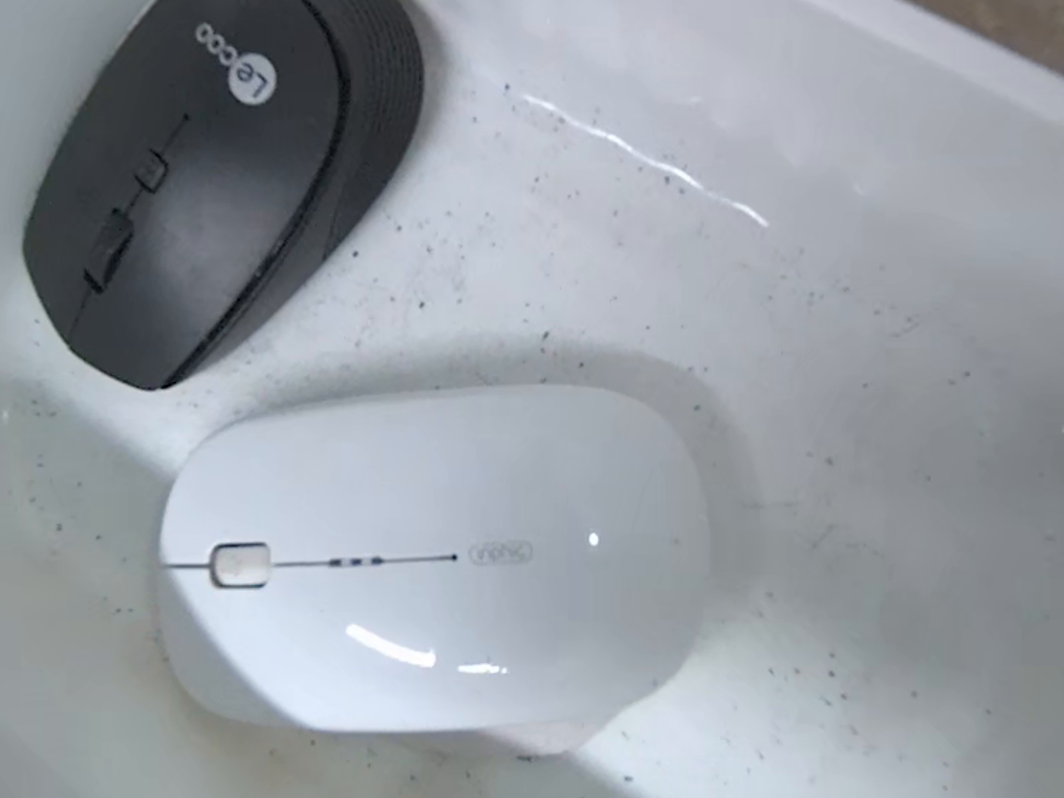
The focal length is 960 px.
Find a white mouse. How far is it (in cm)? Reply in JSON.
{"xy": [431, 563], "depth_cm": 17.4}
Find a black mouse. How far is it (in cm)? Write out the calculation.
Position in the image: (232, 148)
Edge pixels: (104, 70), (338, 243)
Size in pixels = √((338 − 104)² + (243 − 70)²) = 291 px
Physical size ≈ 5.9 cm
Distance from the camera = focal length × physical size ÷ size in pixels = 960 × 5.9 ÷ 291 = 19.5 cm
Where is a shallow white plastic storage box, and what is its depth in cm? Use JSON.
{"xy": [1027, 378], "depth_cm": 18.8}
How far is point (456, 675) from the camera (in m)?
0.173
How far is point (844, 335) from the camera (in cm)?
19.6
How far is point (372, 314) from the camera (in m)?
0.216
